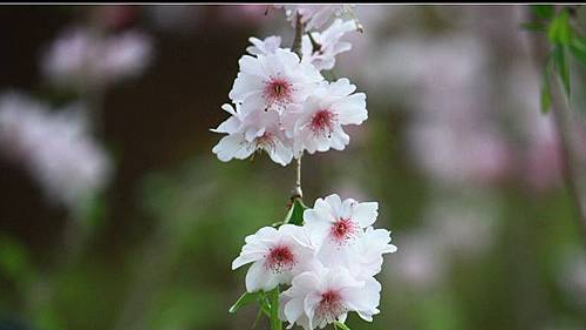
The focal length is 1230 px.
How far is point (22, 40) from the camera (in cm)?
106.1
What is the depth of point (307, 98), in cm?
51.4
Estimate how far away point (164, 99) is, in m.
1.06
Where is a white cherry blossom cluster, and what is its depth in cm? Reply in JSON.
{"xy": [320, 263], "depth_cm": 51.9}
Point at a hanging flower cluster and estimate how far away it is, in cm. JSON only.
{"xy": [290, 128], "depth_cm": 52.3}
